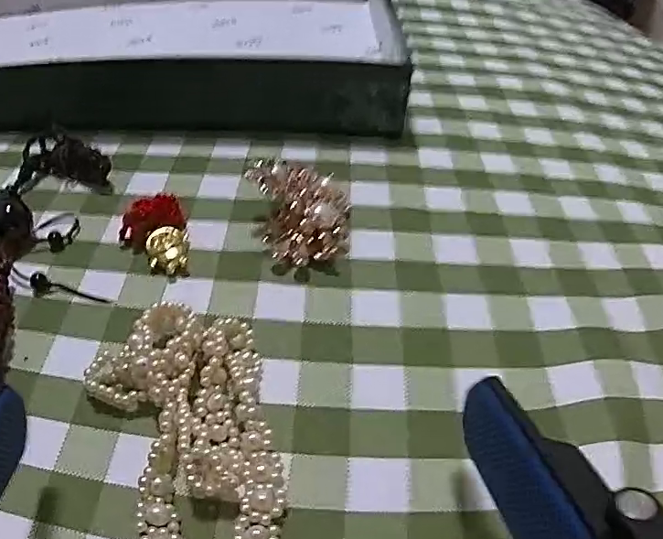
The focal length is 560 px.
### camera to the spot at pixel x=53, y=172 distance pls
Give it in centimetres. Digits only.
20.9

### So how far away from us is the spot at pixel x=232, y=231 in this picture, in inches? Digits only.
7.5

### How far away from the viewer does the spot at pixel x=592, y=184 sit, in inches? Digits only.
9.0

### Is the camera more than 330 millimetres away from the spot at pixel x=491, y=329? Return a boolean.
false

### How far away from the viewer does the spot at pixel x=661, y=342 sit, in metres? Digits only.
0.162

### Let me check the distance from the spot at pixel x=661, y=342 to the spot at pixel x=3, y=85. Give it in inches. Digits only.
11.3

